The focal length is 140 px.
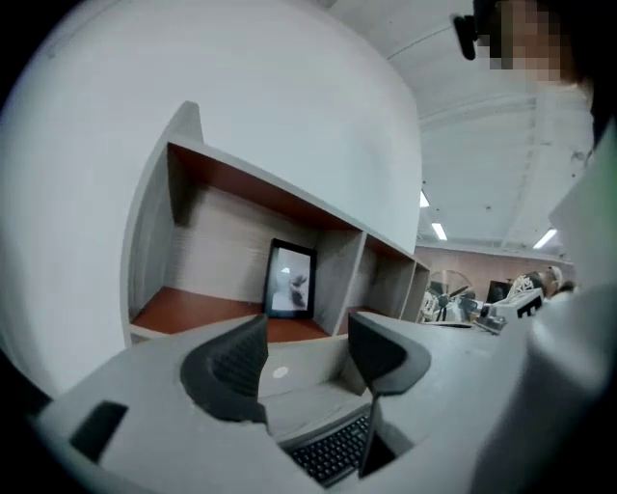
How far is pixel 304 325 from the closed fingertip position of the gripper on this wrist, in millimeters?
185

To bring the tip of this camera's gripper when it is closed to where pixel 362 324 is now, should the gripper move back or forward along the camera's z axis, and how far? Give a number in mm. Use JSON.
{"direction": "back", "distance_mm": 23}

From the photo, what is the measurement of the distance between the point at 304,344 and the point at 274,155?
507 millimetres

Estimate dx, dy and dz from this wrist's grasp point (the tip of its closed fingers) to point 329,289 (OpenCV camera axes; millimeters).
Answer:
(32, 37, 174)

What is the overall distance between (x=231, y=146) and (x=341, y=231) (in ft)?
0.94

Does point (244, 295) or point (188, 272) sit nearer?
point (188, 272)

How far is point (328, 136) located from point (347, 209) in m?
0.22

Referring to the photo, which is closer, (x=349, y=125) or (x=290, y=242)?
(x=290, y=242)

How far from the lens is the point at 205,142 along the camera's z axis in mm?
212

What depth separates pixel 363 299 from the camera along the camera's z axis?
49.8 cm

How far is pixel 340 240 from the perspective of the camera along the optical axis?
0.29 metres

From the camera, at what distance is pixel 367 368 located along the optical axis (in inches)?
3.00

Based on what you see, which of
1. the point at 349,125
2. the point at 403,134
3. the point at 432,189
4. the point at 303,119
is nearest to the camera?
the point at 303,119

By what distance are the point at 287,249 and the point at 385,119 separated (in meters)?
0.74

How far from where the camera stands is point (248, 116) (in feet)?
0.80

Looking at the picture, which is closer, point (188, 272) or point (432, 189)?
point (188, 272)

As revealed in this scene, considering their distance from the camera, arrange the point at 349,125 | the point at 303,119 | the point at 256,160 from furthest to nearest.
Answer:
the point at 349,125, the point at 303,119, the point at 256,160

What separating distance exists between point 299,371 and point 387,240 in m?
0.48

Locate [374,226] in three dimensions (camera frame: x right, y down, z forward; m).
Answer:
(0.233, -0.068, 0.494)

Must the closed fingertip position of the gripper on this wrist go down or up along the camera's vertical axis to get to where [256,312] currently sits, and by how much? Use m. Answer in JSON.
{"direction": "down", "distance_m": 0.075}

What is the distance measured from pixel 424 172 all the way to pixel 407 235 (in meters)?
2.21

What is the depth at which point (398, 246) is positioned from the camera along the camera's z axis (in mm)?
334

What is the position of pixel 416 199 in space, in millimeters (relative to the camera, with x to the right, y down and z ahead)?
(624, -268, 713)

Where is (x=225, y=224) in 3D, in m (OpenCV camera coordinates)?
(-0.159, -0.039, 0.251)

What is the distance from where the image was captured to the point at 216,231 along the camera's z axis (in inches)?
9.60

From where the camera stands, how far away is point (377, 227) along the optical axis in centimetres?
50.6

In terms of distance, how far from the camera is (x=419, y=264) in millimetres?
476
